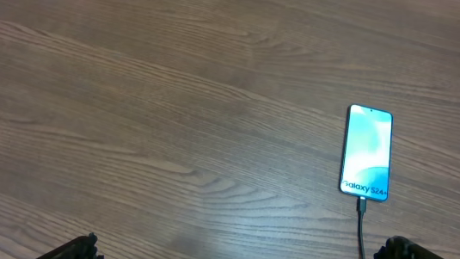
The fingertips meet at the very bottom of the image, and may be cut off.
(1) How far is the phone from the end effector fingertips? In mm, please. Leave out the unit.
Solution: 426
